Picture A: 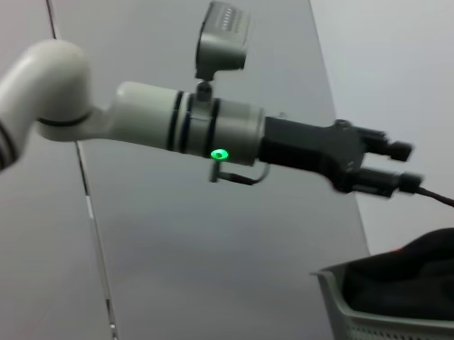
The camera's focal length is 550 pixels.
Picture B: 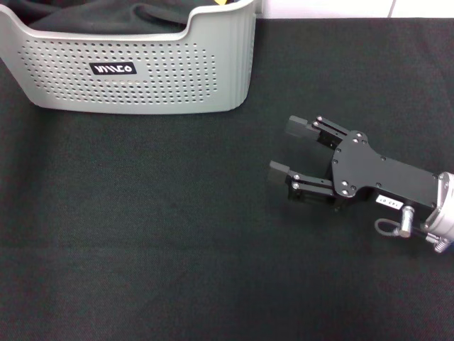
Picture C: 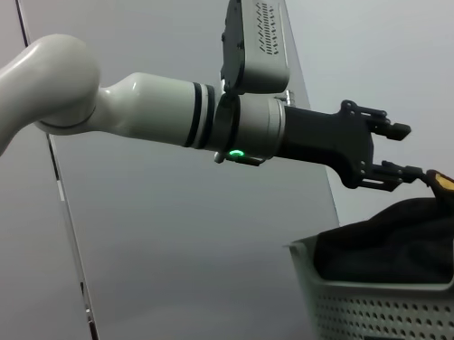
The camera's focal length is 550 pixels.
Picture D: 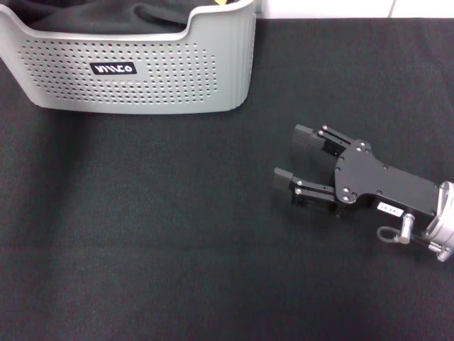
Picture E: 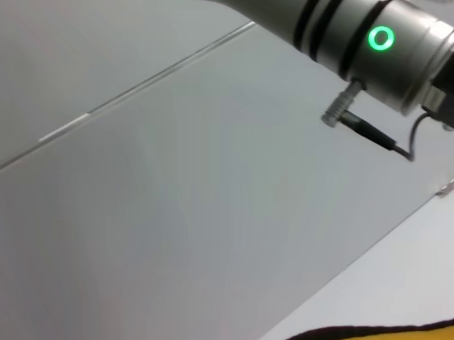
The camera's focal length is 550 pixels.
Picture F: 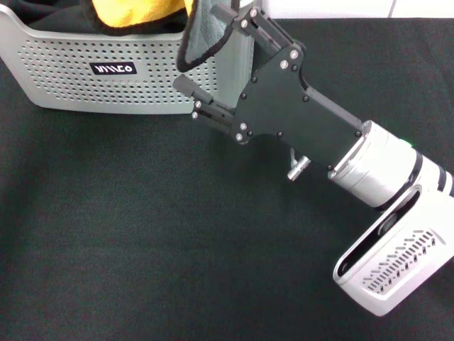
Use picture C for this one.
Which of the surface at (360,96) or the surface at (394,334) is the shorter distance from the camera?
surface at (394,334)
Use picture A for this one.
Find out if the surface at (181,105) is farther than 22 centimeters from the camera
yep
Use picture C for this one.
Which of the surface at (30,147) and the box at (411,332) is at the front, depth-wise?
box at (411,332)
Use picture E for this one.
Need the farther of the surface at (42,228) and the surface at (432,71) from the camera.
surface at (42,228)
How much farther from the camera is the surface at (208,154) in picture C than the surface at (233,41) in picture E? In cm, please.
14.1
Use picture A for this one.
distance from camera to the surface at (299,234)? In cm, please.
74.7
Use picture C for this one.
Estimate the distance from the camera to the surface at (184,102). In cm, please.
40.2
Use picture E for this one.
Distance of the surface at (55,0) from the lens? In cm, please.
47.7
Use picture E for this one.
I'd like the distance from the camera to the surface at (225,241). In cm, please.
64.8
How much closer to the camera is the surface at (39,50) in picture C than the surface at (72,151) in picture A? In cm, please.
27.7
